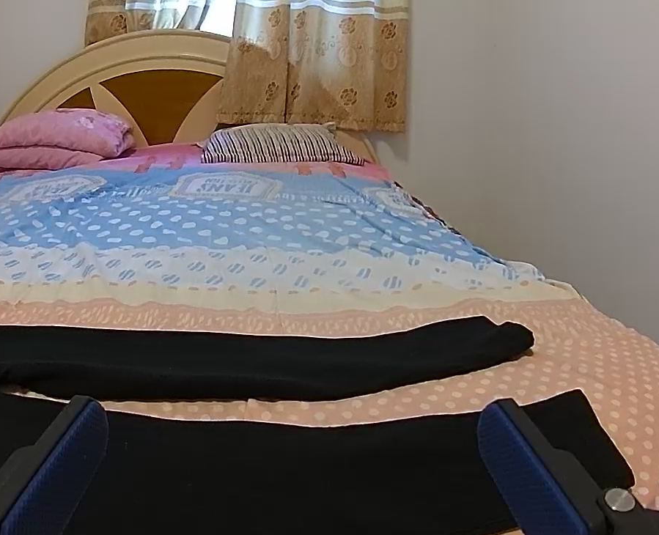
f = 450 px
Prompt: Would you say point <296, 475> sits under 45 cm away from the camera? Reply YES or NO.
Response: YES

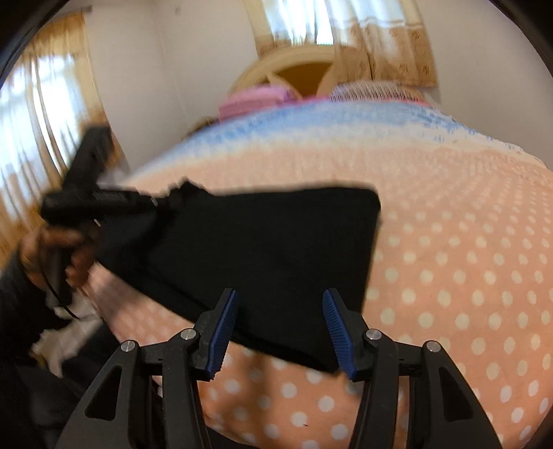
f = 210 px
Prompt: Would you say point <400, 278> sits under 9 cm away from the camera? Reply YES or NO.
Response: NO

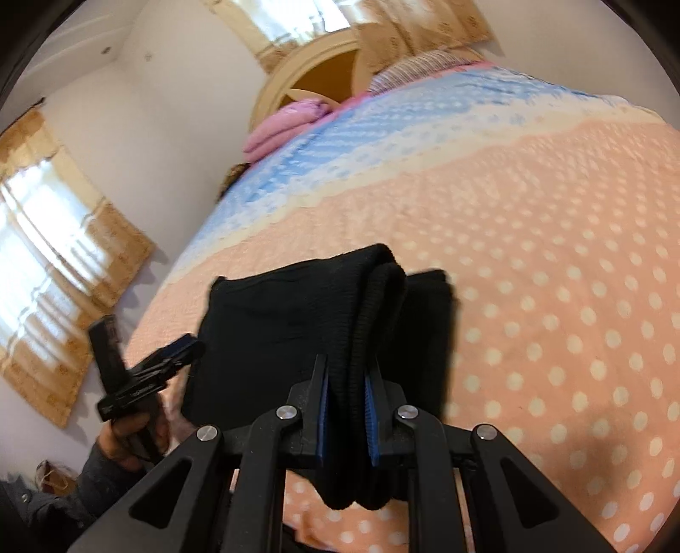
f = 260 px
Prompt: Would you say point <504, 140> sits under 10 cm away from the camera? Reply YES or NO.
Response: NO

